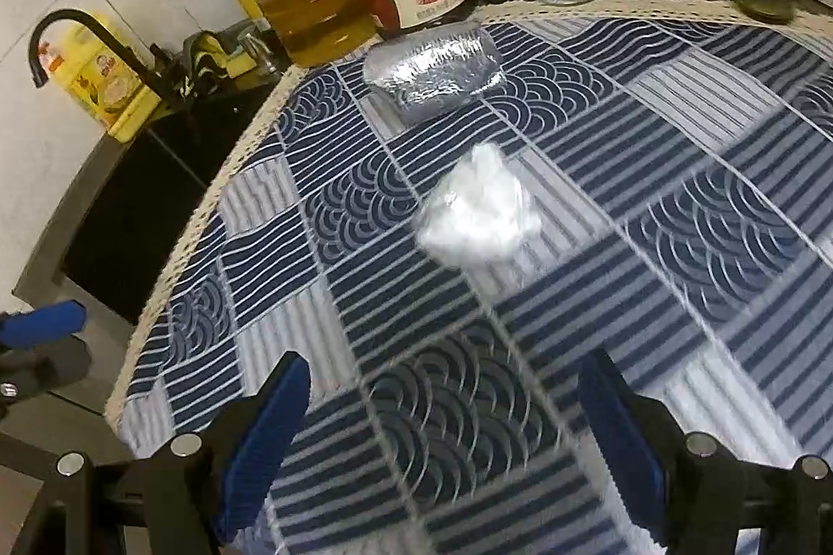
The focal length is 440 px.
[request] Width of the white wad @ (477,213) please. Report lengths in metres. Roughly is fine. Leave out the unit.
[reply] 0.05
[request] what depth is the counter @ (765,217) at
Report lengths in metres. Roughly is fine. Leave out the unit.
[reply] 0.17
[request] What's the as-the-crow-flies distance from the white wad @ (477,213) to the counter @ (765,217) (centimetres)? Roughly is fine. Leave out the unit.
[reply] 14
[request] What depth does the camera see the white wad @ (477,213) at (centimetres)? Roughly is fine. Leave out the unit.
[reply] 19
